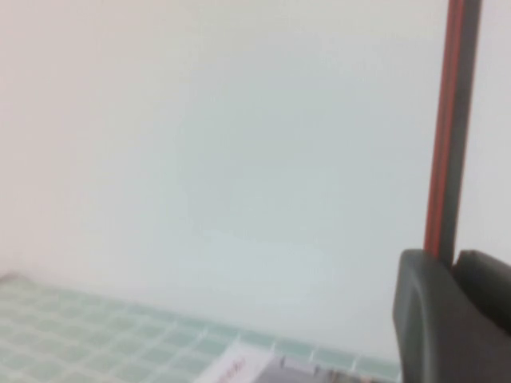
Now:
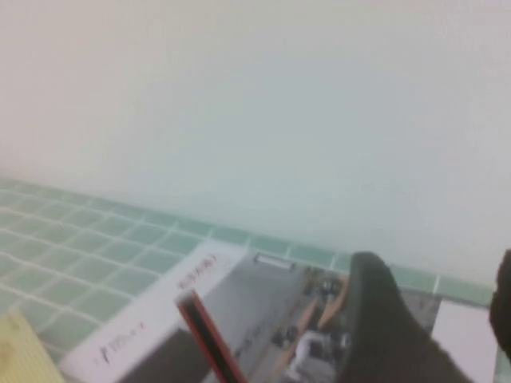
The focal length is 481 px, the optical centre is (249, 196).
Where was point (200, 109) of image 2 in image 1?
[231, 225]
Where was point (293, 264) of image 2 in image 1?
[317, 368]
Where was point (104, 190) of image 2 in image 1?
[139, 296]
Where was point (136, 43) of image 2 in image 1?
[177, 171]
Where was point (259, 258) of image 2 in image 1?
[286, 362]
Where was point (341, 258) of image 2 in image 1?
[360, 361]
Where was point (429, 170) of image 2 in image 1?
hidden
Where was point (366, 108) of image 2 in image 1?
[375, 227]
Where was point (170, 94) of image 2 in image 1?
[204, 213]
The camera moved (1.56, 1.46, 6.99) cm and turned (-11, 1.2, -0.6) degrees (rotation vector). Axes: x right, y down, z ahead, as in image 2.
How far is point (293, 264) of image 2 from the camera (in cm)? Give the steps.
In image 1: (317, 368)
Lens distortion: small
With the camera's turn undone = (317, 368) rotated by (11, -1.2, 0.6) degrees = (302, 270)
Shift in x = 302 - 293 = 9 px, too small to triangulate
Depth: about 48.1 cm
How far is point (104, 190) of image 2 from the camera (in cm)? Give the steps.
In image 1: (139, 296)
Lens distortion: small
With the camera's turn undone = (139, 296) rotated by (11, -1.2, 0.6) degrees = (130, 201)
Shift in x = 130 - 104 = 26 px
Pixels from centre = 130 - 249 = -119 px
Depth = (focal length * move right - pixels from centre * move ahead) / shift = (481 * 1.56 - (-119) * 6.99) / 26 = (750.36 - (-831.81)) / 26 = 1582.17 / 26 = 60.9 cm
